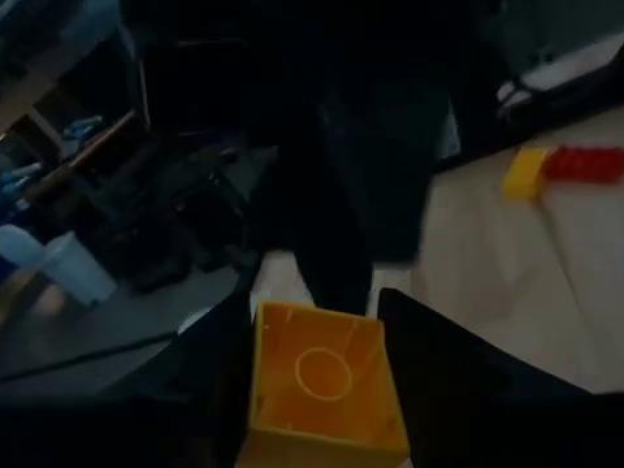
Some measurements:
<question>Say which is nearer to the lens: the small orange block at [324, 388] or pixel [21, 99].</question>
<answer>The small orange block at [324, 388].</answer>
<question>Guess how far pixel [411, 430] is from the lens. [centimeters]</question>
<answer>~8.7cm.</answer>
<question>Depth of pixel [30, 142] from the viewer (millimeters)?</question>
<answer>~4017mm.</answer>
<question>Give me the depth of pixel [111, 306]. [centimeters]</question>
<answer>~330.0cm.</answer>
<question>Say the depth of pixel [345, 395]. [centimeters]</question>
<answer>~8.6cm.</answer>
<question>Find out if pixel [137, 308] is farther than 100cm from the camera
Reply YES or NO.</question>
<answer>YES.</answer>
